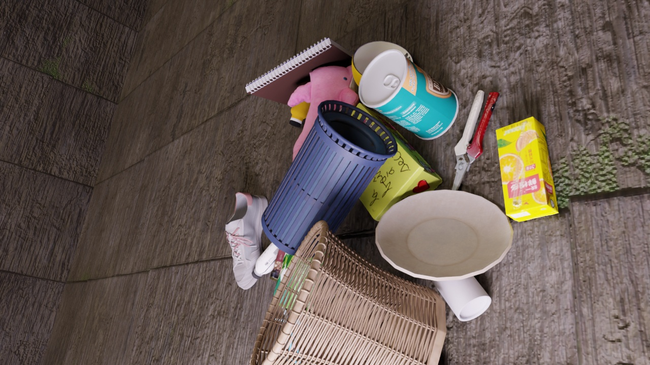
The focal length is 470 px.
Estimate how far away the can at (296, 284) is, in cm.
90.1
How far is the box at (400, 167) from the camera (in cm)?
83.9
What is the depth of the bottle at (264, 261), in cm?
103.2
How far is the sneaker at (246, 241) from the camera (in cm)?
110.3
